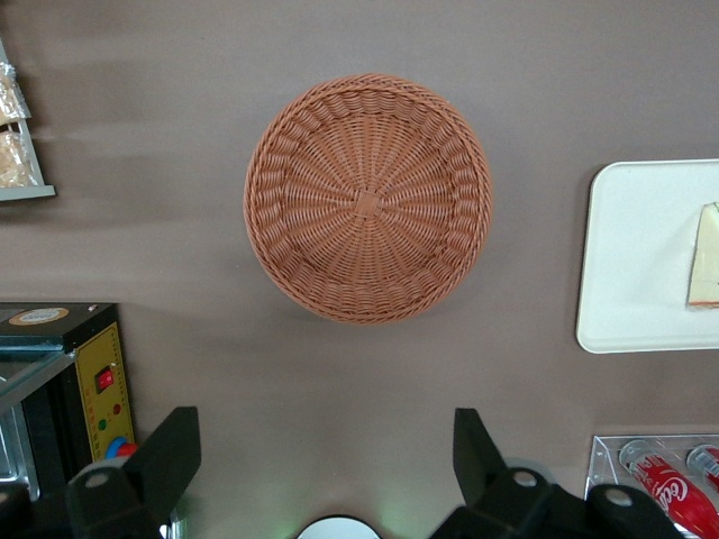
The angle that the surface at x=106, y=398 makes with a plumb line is 0°.
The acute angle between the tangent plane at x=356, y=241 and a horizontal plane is 1°.
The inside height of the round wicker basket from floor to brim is 45 mm.
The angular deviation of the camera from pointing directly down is 14°.
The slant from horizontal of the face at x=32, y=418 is 4°.
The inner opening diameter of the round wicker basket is 274 mm.
